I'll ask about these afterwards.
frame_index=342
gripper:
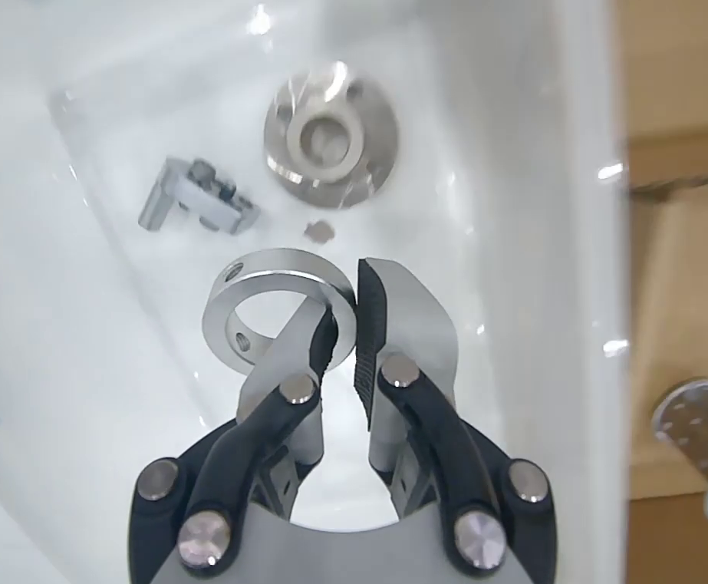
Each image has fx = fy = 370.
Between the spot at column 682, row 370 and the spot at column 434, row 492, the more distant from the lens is the spot at column 682, row 370.
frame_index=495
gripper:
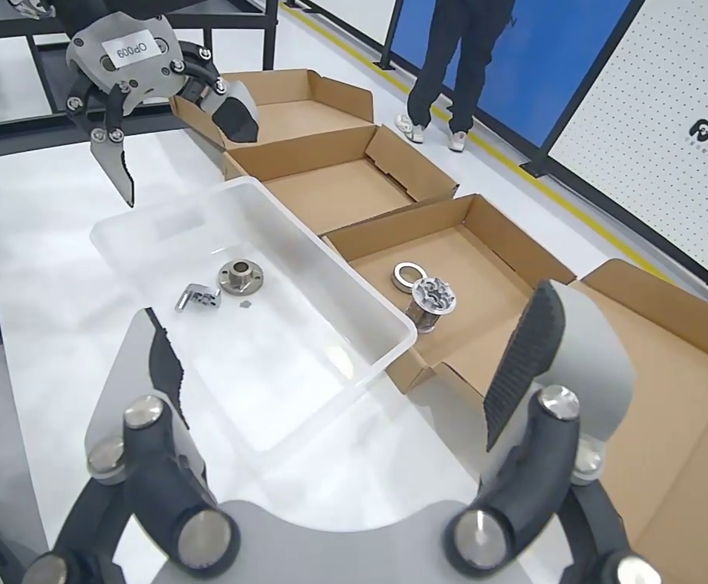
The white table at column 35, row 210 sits 47.0 cm from the camera.
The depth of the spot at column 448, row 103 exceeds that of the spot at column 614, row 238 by 60.7 cm.
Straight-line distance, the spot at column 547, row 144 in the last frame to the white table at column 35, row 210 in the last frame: 216.0 cm.
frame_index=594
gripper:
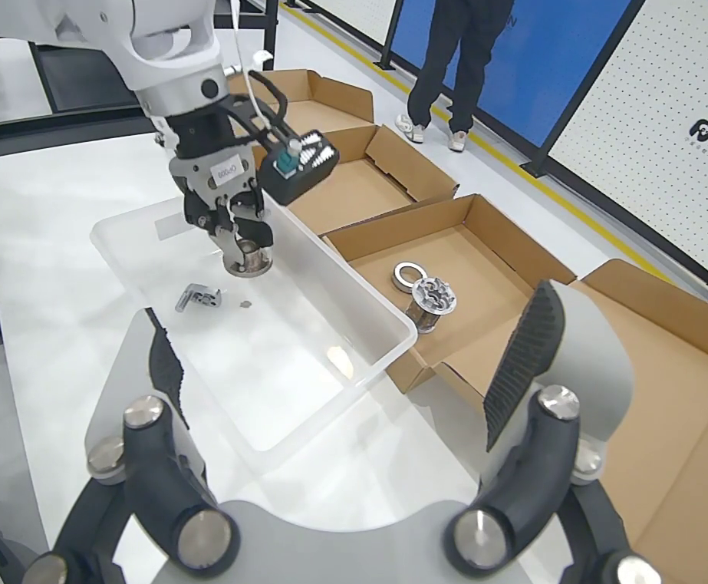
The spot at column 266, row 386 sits 39.4 cm from the camera.
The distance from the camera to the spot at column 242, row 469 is 34.0 cm.
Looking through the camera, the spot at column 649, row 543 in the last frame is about 25.3 cm away.
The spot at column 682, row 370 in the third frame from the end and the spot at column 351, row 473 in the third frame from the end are 20.9 cm apart.
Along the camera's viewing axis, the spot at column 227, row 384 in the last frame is 38.7 cm out.
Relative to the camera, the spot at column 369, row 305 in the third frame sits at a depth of 40.2 cm.
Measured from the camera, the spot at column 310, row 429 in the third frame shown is 31.8 cm away.
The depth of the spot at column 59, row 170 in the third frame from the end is 18.4 cm.
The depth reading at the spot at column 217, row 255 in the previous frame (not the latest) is 48.1 cm.
